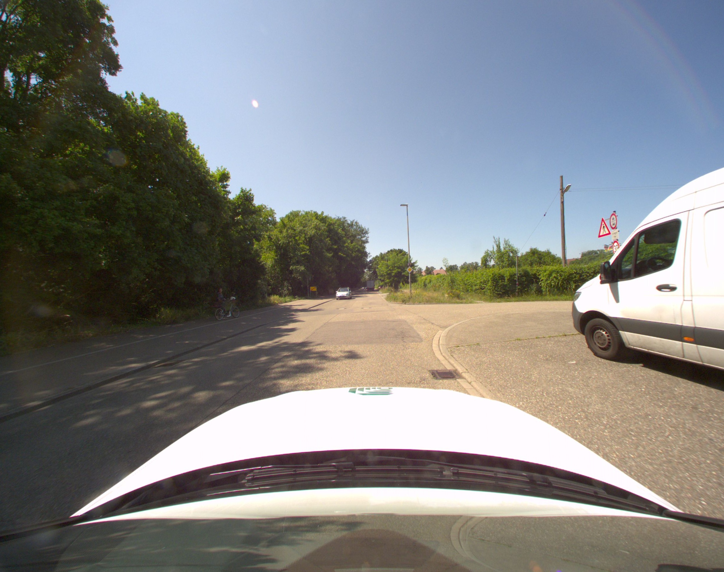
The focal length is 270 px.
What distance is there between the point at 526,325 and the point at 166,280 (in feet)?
52.9

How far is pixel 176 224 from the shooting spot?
11.4 m

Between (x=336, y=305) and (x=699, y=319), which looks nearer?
(x=699, y=319)

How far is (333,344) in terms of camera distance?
7138mm

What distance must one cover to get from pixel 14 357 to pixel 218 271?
11.7 metres

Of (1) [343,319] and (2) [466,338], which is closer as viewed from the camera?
(2) [466,338]

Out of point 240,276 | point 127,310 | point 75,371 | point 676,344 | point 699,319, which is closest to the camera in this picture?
point 699,319

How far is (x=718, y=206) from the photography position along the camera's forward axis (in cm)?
301

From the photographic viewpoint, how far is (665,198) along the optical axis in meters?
3.58

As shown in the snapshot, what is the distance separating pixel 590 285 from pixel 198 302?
18404 millimetres

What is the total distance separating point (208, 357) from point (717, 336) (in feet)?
29.1

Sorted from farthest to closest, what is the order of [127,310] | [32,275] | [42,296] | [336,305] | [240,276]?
[336,305] > [240,276] > [127,310] > [32,275] > [42,296]

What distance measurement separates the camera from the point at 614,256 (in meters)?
4.34

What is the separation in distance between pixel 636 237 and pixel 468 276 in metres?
20.1

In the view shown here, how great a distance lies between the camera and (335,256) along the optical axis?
56813 mm

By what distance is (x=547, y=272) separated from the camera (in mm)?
17782

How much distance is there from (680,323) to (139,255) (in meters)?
15.1

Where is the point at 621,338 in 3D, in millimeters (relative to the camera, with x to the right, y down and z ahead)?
(3997, 839, 4259)

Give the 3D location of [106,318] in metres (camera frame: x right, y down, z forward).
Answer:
(-13.22, 1.71, 13.74)

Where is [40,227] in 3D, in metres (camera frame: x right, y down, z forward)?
(-8.69, -1.49, 7.20)

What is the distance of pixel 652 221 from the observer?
373 cm

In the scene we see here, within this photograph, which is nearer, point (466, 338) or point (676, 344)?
point (676, 344)

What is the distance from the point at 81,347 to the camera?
324 inches
